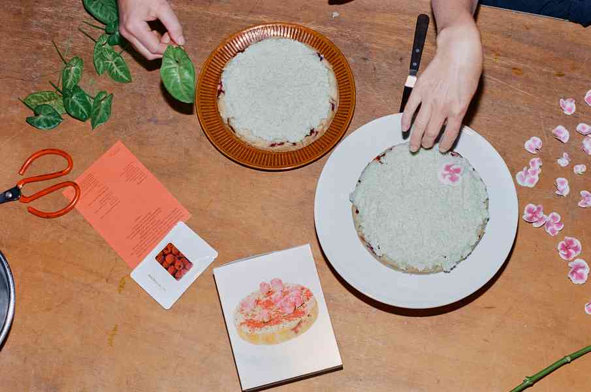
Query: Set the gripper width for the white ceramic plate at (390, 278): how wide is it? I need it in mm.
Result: It's about 269 mm across.
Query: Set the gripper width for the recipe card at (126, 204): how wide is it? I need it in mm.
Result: It's about 113 mm across.
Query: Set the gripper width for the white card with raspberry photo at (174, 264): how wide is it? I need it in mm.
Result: It's about 71 mm across.
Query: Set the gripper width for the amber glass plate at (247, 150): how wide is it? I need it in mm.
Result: It's about 226 mm across.
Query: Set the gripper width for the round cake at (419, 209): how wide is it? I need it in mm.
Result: It's about 183 mm across.
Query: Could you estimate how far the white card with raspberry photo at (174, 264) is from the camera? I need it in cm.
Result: It's roughly 113.6 cm from the lens.
